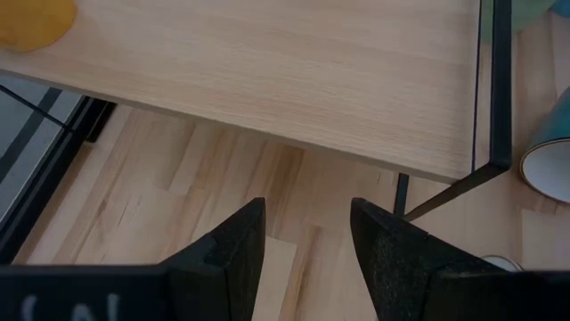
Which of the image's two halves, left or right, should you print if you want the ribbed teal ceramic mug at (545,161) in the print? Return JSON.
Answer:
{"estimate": "right"}
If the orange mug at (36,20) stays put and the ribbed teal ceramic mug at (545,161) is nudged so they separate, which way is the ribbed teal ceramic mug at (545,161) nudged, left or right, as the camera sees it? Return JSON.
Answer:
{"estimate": "right"}
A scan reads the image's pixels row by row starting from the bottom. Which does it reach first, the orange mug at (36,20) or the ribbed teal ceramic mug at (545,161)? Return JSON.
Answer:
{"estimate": "the ribbed teal ceramic mug"}
